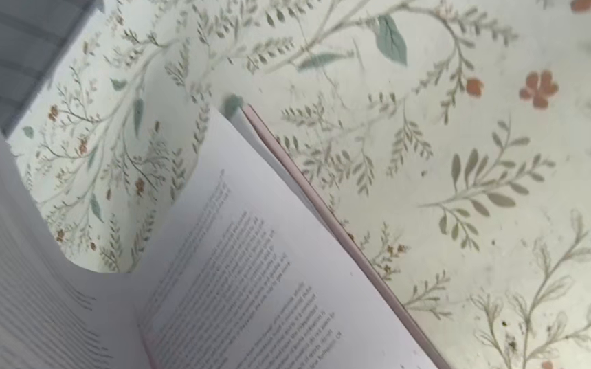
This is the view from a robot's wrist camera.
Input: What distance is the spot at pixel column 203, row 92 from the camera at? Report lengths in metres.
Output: ~0.371m
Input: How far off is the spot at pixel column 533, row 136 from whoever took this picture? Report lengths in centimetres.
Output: ~21.4cm
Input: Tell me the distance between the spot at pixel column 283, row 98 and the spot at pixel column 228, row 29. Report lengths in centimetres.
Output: ~8.1cm
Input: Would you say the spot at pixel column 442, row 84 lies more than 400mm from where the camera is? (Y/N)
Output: N
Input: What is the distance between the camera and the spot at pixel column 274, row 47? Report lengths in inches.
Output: ~12.9in
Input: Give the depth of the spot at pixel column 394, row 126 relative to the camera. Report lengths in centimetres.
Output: ~26.1cm
